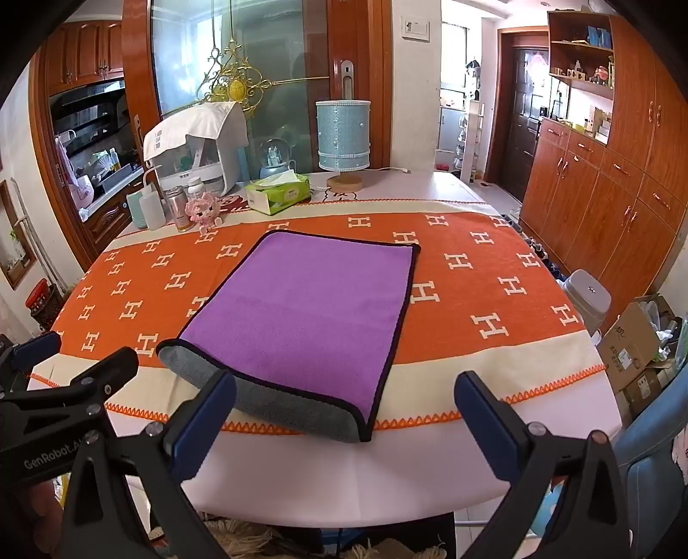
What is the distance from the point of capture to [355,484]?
20.7 centimetres

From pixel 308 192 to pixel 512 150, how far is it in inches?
122.01

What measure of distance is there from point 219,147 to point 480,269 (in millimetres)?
715

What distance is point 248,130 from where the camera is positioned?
70.6 cm

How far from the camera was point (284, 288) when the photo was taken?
0.40 m

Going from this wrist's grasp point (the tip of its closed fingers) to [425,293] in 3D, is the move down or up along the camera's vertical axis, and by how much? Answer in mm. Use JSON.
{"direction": "up", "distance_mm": 40}

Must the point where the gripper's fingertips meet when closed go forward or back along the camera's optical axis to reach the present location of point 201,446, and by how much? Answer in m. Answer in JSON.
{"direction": "back", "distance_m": 0.055}

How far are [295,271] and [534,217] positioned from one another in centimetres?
219.2

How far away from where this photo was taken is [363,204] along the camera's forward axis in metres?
0.60

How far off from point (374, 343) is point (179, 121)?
775 mm

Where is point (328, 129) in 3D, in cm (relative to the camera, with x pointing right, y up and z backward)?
(-4.0, 40.3, -54.7)

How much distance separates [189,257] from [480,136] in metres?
3.24

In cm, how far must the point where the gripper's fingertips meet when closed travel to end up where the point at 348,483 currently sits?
16.5

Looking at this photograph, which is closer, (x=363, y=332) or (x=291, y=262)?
(x=363, y=332)

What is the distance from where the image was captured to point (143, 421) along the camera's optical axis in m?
0.24

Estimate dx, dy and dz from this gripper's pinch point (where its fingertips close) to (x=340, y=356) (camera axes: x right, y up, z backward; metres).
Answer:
(-0.006, -0.036, -0.180)

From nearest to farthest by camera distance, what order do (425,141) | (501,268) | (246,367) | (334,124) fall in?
(246,367) → (501,268) → (334,124) → (425,141)

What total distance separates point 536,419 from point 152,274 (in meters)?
0.70

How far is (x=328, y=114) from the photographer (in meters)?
0.52

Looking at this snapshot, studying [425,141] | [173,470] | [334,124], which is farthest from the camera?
[425,141]

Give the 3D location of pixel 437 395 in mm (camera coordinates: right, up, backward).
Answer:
(105, -113, -269)

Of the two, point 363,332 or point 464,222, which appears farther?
point 464,222

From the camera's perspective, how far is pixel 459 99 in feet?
8.50

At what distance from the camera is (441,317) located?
1.150 feet

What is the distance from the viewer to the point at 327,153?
587mm

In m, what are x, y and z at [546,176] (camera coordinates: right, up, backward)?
(1.590, 0.935, -1.454)

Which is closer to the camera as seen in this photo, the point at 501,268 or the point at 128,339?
the point at 128,339
